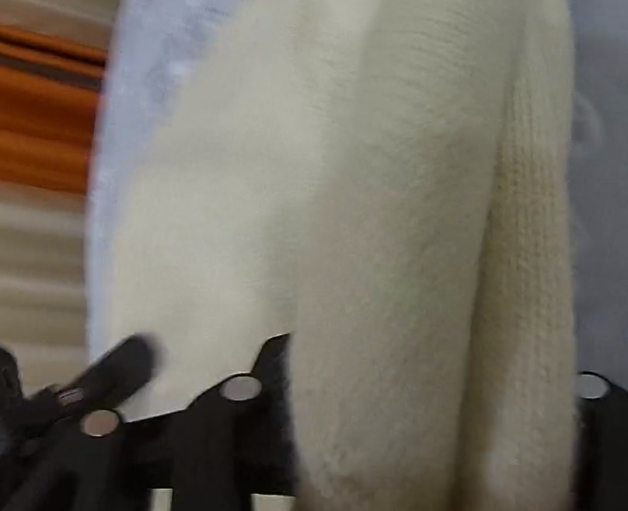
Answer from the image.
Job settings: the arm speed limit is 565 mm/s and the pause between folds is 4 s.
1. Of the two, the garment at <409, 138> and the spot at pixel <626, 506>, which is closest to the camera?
spot at pixel <626, 506>
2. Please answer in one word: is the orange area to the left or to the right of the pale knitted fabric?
Left
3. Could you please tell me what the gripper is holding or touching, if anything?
The gripper appears to be touching a cream-coloured knitted fabric item.
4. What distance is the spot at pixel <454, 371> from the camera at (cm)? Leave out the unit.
7.1
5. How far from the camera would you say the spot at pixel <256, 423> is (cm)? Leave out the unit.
8.4
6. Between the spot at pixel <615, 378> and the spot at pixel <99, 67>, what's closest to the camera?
spot at pixel <615, 378>
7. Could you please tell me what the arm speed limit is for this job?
565 mm/s
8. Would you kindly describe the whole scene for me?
A soft cream-coloured knitted item fills much of the view, with a thick fold hanging down in front of black gripper parts. Behind it is a pale bluish-lavender surface. At the left edge there are blurry orange and beige areas.
